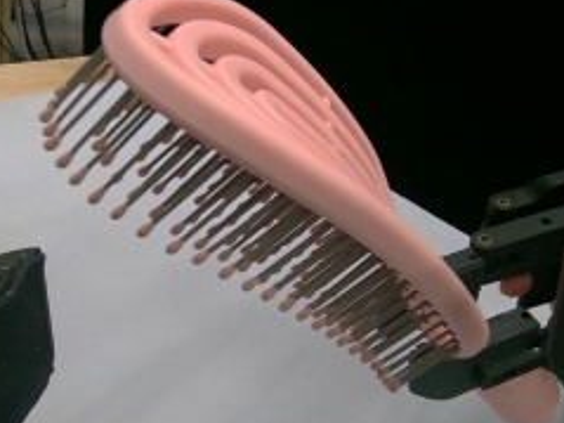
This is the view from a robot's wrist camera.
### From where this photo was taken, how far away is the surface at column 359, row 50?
Roughly 40.6 in

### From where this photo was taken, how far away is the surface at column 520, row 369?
Roughly 7.3 in

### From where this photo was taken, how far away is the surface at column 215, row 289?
Roughly 11.8 in

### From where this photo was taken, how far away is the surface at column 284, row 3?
Roughly 43.5 in

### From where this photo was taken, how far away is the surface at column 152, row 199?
Roughly 13.8 in

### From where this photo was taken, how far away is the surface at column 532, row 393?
Roughly 7.7 in

